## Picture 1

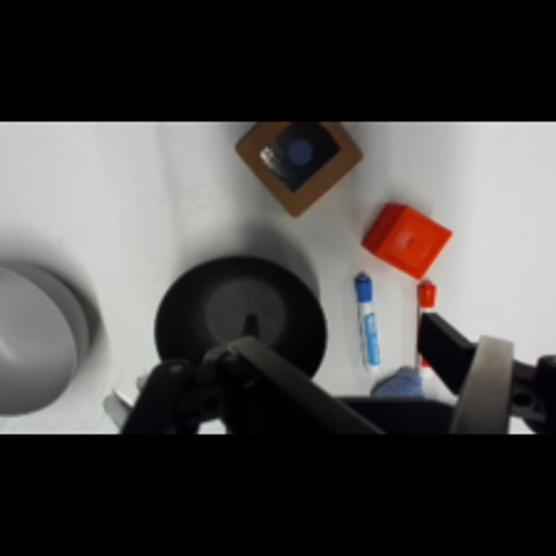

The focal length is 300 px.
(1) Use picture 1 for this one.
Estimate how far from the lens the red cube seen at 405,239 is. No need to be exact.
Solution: about 287 mm
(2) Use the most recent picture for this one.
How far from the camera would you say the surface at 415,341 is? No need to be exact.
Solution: about 371 mm
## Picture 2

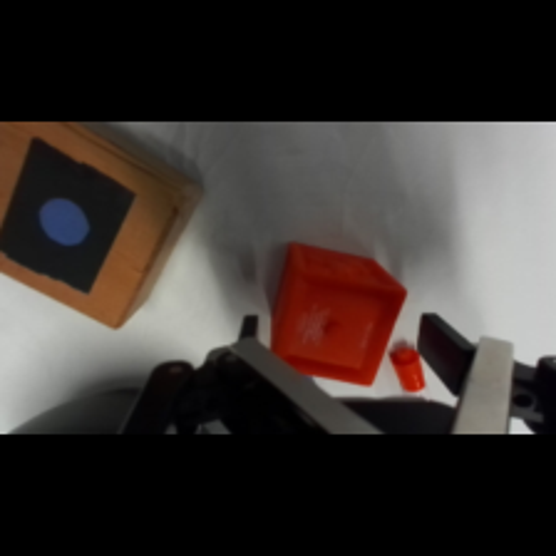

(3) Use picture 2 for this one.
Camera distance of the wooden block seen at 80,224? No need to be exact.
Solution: about 139 mm
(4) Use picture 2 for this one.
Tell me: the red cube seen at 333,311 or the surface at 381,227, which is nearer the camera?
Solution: the red cube seen at 333,311
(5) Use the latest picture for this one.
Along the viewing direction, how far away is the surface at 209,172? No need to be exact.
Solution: about 164 mm
